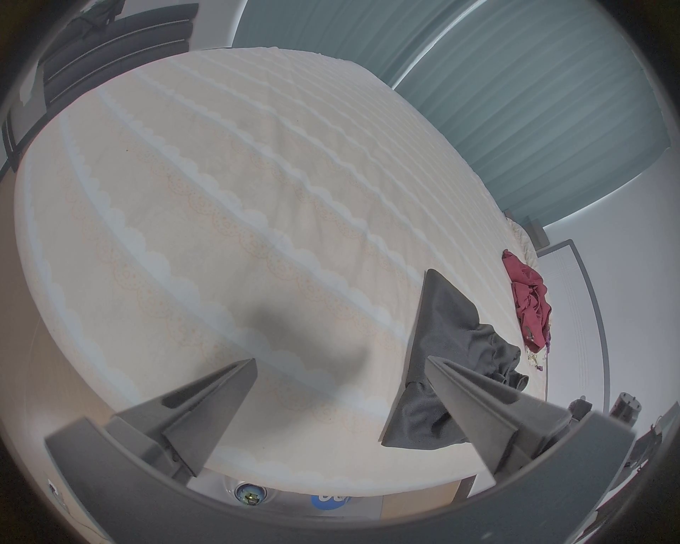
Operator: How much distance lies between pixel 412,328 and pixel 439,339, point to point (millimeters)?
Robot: Roughly 34 mm in a straight line.
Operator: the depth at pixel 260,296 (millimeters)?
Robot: It's 121 mm away.
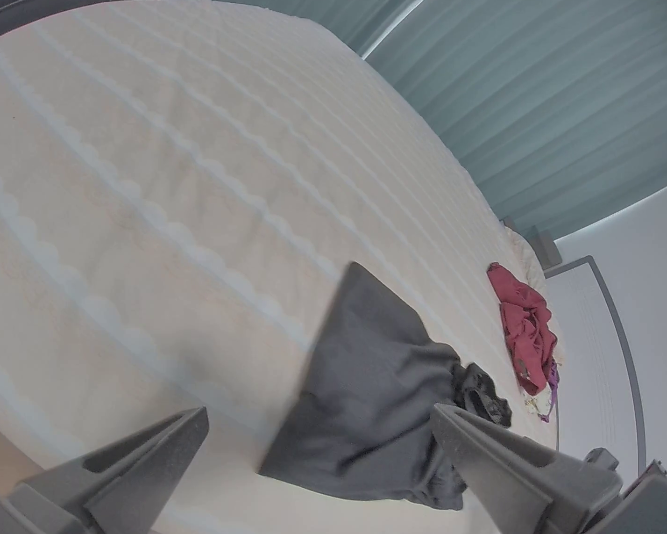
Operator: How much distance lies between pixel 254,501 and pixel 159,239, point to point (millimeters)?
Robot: Roughly 189 mm in a straight line.
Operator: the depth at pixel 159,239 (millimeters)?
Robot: It's 146 mm away.
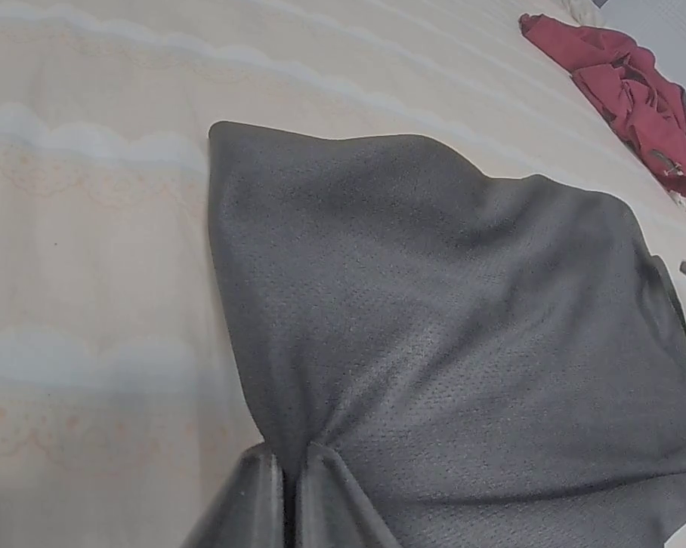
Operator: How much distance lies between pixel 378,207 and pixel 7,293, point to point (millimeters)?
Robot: Roughly 121 mm in a straight line.
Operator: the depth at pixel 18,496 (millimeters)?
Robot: It's 62 mm away.
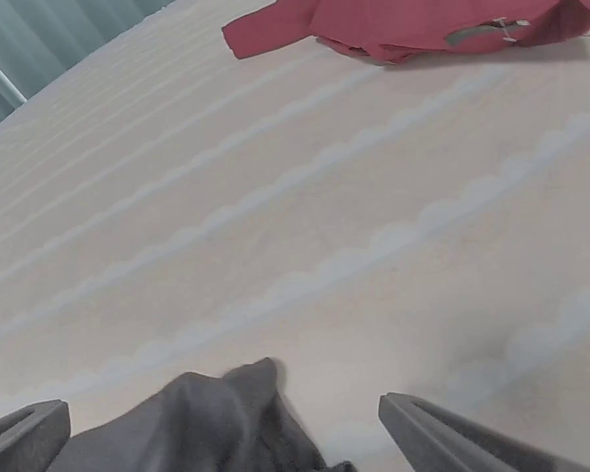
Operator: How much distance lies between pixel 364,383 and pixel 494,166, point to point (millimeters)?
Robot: Roughly 133 mm in a straight line.
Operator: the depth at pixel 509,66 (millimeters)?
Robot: It's 223 mm away.
